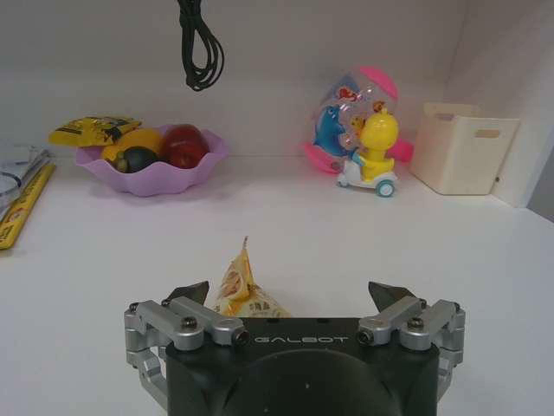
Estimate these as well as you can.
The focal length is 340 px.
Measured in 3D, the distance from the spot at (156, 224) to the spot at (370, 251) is twenty-five centimetres.
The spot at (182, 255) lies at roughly thirty-four centimetres from the camera.
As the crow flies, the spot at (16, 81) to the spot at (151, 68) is twenty-one centimetres.
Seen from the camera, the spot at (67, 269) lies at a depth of thirty-one centimetres.
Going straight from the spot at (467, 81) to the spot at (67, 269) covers sixty-five centimetres.
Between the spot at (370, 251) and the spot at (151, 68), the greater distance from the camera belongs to the spot at (151, 68).
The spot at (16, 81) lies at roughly fifty-two centimetres from the camera.
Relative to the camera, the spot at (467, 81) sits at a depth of fifty-eight centimetres.
